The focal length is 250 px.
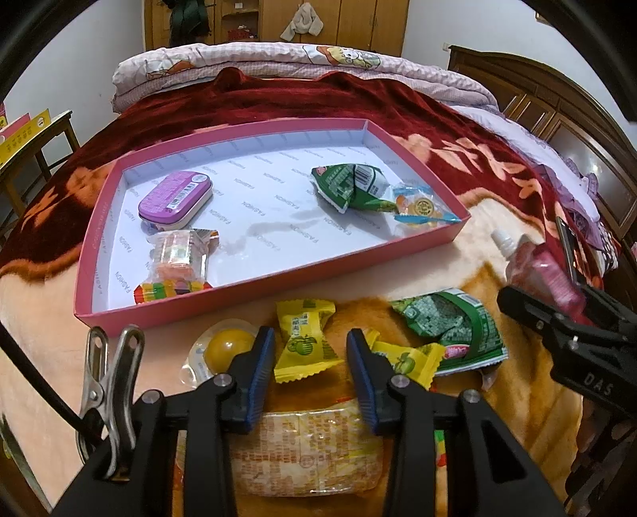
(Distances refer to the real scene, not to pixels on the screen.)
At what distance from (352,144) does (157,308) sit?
0.262 m

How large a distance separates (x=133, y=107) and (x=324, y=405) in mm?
903

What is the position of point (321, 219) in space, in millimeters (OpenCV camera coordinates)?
(9, -39, 178)

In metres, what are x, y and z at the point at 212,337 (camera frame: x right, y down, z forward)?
(-0.053, 0.036, 0.124)

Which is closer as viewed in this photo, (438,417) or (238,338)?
(438,417)

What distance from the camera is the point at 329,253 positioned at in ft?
0.529

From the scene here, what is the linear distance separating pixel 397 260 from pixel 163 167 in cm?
22.9

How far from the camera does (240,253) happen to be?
6.06 inches

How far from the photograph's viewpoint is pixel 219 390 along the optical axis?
2.82 inches

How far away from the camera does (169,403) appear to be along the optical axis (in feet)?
0.217

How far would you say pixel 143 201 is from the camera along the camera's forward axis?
15.0cm

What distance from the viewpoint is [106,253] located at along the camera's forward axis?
5.29 inches

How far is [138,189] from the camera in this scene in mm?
185

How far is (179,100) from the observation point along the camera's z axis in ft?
1.444

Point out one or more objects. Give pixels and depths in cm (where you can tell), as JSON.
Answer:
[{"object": "shallow pink cardboard tray", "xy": [279, 278], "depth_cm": 11.9}, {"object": "purple oval tin", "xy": [175, 199], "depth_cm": 15.2}, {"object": "small clear orange sachet", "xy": [418, 207]}, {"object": "yellow twist-wrapped candy", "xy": [305, 344], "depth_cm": 10.7}, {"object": "crumpled green snack packet", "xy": [450, 326], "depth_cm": 10.6}]

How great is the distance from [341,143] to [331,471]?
292 millimetres

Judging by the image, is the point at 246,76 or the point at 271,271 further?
the point at 246,76

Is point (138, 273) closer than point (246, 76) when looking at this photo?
Yes
